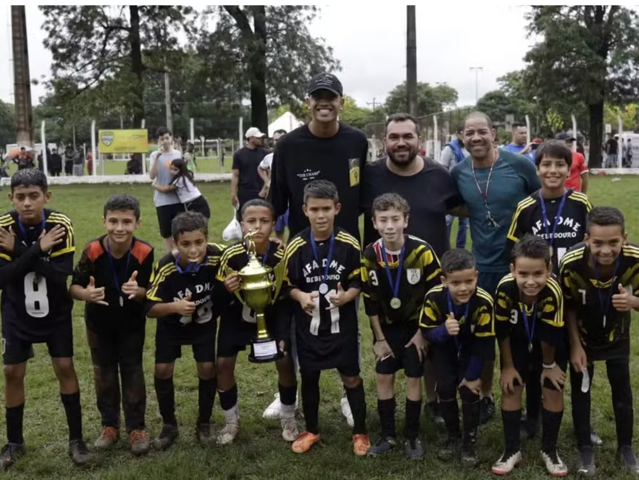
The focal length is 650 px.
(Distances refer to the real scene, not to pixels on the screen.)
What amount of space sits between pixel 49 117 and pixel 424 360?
205 feet

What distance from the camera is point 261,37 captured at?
92.0ft

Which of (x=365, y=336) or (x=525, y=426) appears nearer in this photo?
(x=525, y=426)

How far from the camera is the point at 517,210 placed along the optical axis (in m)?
4.13

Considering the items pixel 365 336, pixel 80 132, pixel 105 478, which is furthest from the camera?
pixel 80 132

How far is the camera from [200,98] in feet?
104

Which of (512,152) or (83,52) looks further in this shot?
(83,52)

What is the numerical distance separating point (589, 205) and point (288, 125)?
80.9 ft

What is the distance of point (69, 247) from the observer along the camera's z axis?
4.04 metres

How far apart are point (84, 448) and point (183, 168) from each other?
5419mm

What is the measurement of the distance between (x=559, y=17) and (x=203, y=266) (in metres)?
32.8

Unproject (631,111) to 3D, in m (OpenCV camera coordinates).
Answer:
(29.66, -12.23, 61.56)

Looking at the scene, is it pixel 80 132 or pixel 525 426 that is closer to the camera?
pixel 525 426

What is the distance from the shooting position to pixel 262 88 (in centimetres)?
2797

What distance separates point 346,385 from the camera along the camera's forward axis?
4.23m

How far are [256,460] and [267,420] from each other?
639 mm

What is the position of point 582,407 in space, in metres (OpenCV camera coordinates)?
(1.59, 1.01, 3.91)

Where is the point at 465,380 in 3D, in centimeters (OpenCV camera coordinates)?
(90, 87, 400)

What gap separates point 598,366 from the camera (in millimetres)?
5586

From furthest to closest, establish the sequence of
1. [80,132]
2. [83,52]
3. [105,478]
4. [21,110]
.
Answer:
[80,132] > [83,52] > [21,110] > [105,478]

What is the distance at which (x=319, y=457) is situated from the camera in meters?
4.15

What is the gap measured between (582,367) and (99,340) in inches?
119

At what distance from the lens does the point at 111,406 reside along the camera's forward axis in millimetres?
4410
